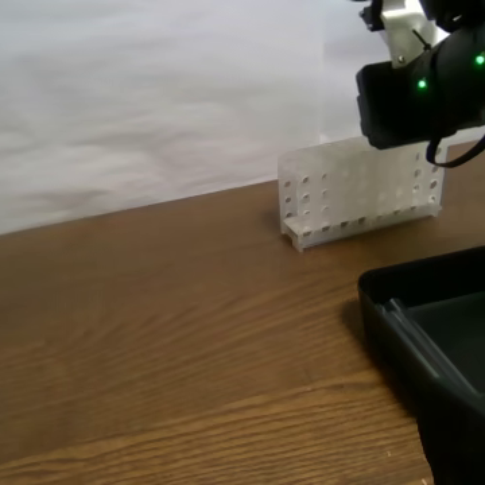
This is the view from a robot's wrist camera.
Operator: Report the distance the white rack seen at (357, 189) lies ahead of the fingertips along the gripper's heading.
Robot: about 0.378 meters
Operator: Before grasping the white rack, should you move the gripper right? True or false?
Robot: true
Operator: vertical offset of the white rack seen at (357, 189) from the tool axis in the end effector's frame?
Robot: 0.081 meters down
